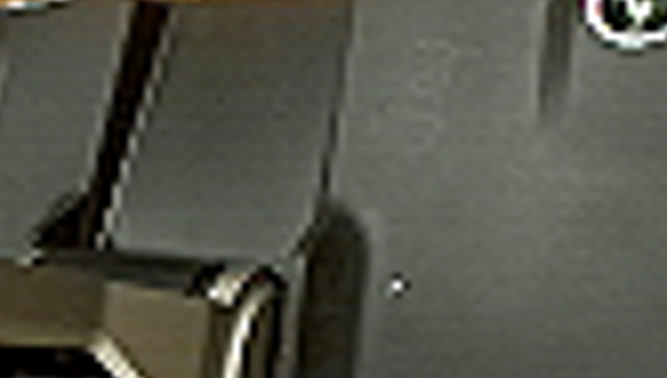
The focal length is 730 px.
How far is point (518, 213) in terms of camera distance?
0.444 metres

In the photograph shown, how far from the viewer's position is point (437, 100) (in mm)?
481

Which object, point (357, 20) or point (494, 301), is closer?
point (494, 301)

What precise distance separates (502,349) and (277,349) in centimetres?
12.5

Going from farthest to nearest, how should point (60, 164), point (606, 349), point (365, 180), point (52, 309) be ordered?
point (60, 164), point (365, 180), point (606, 349), point (52, 309)

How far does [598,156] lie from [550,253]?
6.2 cm

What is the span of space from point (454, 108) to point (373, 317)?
142mm

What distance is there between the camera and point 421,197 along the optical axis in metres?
0.460

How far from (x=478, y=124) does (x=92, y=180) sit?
28.4 centimetres

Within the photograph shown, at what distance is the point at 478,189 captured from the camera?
1.490 ft

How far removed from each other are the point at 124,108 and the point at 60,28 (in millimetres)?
103

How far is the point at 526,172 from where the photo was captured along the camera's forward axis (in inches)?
17.75

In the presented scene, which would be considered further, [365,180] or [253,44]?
[253,44]

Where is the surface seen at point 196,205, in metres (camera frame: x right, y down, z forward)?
(-0.103, 0.012, 0.538)

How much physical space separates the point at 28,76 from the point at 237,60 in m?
0.183

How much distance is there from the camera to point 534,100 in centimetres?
46.5

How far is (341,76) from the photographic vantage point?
0.550m

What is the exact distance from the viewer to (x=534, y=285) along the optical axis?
0.427m

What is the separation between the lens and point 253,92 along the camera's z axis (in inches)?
22.41

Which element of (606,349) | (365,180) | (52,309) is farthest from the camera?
(365,180)

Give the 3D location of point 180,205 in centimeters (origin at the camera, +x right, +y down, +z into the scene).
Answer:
(-11.6, 1.2, 54.3)

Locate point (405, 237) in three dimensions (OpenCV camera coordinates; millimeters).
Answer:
(43, 30, 453)

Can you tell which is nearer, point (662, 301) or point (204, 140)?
point (662, 301)
